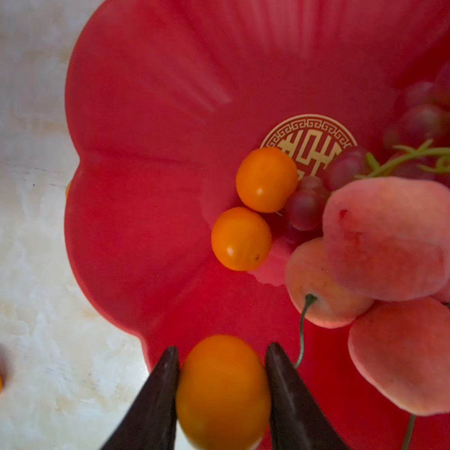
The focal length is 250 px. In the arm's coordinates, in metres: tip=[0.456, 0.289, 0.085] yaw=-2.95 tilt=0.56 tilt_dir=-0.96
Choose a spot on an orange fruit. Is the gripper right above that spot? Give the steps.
Orange fruit: at (223, 393)
Going straight down, the gripper lands at: (220, 357)
Gap right in the image ~ 0.006 m
Gap up in the image ~ -0.001 m
Image right, in the arm's axes = (cos(yaw), sin(yaw)) = (cos(-2.95), sin(-2.95)) = (-0.982, -0.190)
Image up, in the arm's axes = (-sin(yaw), cos(yaw)) = (0.190, -0.982)
Move = gap right * image right + gap up * image up = 0.006 * (-0.982, -0.190) + (-0.001) * (0.190, -0.982) = (-0.006, 0.000) m
Goal = tip + move = (0.456, 0.289) + (-0.006, 0.000) = (0.450, 0.289) m
Length of the move = sqrt((-0.006)**2 + 0.000**2) = 0.006 m
Lined up (within 0.02 m)? 0.006 < 0.02, so yes
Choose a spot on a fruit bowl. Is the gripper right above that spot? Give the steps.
Fruit bowl: at (168, 97)
Going straight down, the gripper lands at: (220, 357)
Gap right in the image ~ -0.041 m
Gap up in the image ~ 0.115 m
Image right, in the arm's axes = (cos(yaw), sin(yaw)) = (cos(-2.95), sin(-2.95)) = (-0.982, -0.190)
Image up, in the arm's axes = (-sin(yaw), cos(yaw)) = (0.190, -0.982)
Move = gap right * image right + gap up * image up = -0.041 * (-0.982, -0.190) + 0.115 * (0.190, -0.982) = (0.062, -0.105) m
Goal = tip + move = (0.456, 0.289) + (0.062, -0.105) = (0.518, 0.184) m
Length of the move = sqrt(0.062**2 + (-0.105)**2) = 0.122 m
Lined up (within 0.02 m)? 0.122 >= 0.02, so no
